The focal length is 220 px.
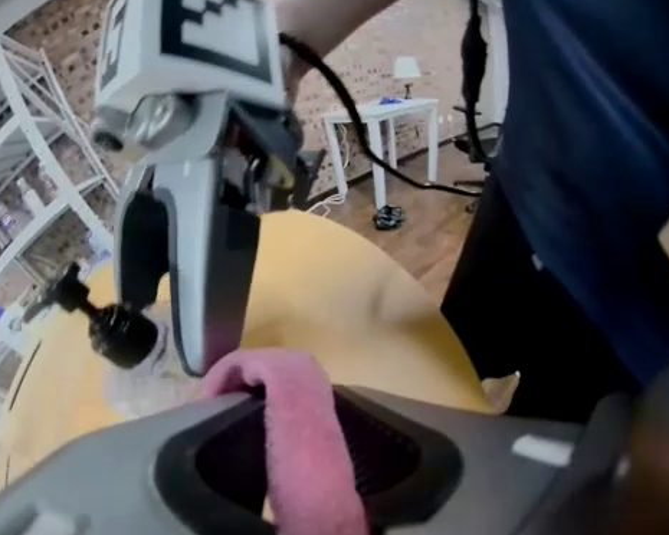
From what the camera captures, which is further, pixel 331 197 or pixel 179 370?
pixel 331 197

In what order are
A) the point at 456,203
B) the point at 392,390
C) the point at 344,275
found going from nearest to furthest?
1. the point at 392,390
2. the point at 344,275
3. the point at 456,203

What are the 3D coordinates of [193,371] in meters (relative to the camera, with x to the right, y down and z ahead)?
(-0.068, 0.051, 0.085)

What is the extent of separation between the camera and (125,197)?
10.2 centimetres

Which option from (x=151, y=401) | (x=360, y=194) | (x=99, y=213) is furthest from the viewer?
(x=360, y=194)

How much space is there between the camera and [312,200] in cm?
185.7

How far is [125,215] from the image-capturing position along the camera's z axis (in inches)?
4.05

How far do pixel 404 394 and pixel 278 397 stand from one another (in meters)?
0.129

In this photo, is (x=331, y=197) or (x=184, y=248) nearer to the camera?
(x=184, y=248)

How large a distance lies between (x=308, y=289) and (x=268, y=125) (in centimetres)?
17.8

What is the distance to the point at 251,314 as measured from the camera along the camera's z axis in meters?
0.232

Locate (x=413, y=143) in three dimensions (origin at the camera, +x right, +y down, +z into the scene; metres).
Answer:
(0.903, -1.367, 2.230)

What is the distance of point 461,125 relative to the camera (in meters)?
2.555

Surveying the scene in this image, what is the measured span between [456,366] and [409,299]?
77 mm

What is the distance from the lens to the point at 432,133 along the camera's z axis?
1605 mm

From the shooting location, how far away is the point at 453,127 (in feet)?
8.138

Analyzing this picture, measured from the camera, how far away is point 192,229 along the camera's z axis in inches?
3.24

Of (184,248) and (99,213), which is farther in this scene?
(99,213)

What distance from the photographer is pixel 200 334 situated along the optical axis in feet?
0.278

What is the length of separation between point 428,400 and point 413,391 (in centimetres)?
1.3

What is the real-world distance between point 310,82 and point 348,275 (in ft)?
5.792

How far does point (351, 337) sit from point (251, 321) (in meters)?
0.113

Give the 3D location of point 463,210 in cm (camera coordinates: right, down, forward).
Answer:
(99.6, -43.5, 157.2)
